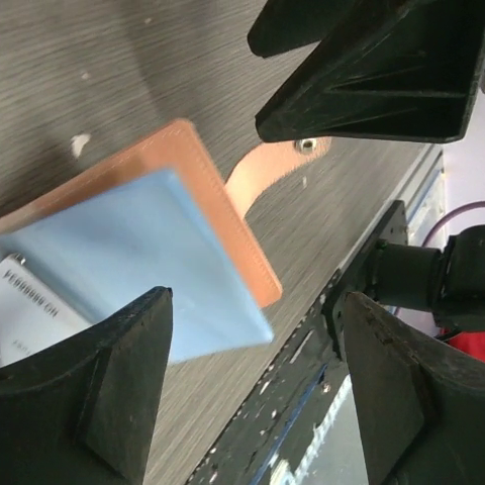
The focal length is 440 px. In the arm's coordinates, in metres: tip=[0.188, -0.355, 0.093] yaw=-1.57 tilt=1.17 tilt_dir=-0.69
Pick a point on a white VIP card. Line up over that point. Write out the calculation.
White VIP card: at (15, 318)
Going straight down, the gripper lands at: (203, 290)
Gap right in the picture: about -0.049 m
Gap up in the picture: about -0.006 m
Picture right, in the arm's axes = (cos(yaw), sin(yaw)) = (cos(-1.57), sin(-1.57)) = (0.001, -1.000)
Picture up, in the arm's axes = (-sin(yaw), cos(yaw)) = (1.000, 0.001)
Move = gap right * picture right + gap up * picture up = -0.049 * (0.001, -1.000) + (-0.006) * (1.000, 0.001) = (-0.006, 0.049) m
Target = tip + move = (0.188, -0.355) + (-0.006, 0.049) = (0.182, -0.306) m
Distance to move = sqrt((-0.006)^2 + 0.049^2) = 0.049 m
Already lined up (within 0.02 m)? 0.049 >= 0.02, so no
